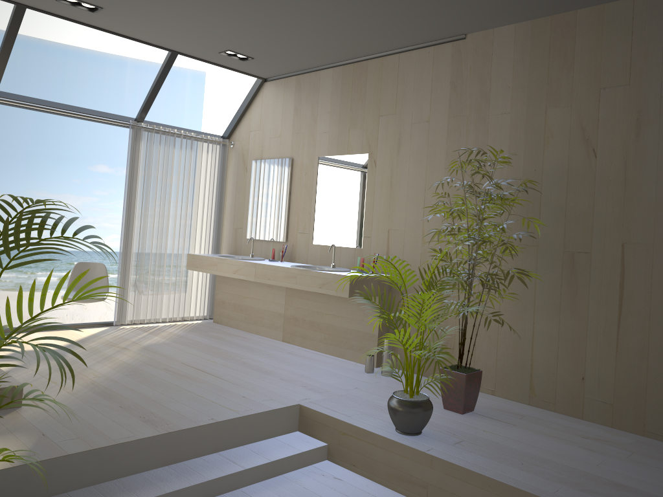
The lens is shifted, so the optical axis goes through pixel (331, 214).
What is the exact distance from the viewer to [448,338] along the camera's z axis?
4.48 m

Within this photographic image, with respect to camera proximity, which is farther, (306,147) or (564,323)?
(306,147)

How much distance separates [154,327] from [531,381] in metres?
3.75

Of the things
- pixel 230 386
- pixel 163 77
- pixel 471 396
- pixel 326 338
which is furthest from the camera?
pixel 163 77

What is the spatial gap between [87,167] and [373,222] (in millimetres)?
12270

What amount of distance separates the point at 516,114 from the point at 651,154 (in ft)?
3.20

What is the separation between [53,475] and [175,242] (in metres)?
3.77

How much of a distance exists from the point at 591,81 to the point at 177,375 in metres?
3.53

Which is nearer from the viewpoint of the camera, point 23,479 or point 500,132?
point 23,479

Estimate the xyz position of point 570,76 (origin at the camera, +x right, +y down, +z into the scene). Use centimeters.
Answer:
(165, -95, 395)

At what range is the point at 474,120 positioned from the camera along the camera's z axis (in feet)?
14.6

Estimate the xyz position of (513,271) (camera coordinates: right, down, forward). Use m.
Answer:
(1.19, 0.38, 3.76)

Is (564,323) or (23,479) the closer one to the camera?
(23,479)

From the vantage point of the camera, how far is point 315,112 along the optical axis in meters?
5.74

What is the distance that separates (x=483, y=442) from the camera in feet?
10.4

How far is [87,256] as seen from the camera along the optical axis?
15205 millimetres

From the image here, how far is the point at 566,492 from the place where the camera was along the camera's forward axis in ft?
8.54

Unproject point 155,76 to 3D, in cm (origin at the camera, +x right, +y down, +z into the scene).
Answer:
(-493, -386, 1602)

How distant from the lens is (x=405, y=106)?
4.95 m

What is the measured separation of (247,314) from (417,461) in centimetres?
334

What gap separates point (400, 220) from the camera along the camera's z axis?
4.89m

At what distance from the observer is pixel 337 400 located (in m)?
3.79

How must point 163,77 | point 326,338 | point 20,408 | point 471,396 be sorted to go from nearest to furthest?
point 20,408 < point 471,396 < point 326,338 < point 163,77
